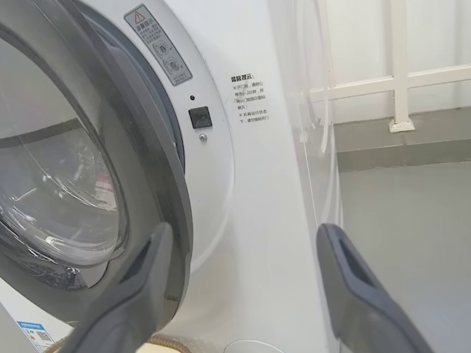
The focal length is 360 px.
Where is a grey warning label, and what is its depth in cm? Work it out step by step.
Position in the image: (141, 21)
Endpoints: (133, 9), (185, 80)
Apparent size = √((185 − 133)² + (80 − 9)²) = 88 px
Real size ≈ 7.8 cm
Distance from the camera = focal length × real size ÷ apparent size = 360 × 7.8 ÷ 88 = 31.9 cm
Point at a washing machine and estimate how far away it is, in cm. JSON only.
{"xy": [78, 45], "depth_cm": 22.7}
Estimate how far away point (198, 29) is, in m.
0.307
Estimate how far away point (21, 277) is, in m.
0.478
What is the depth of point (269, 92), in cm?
31.6
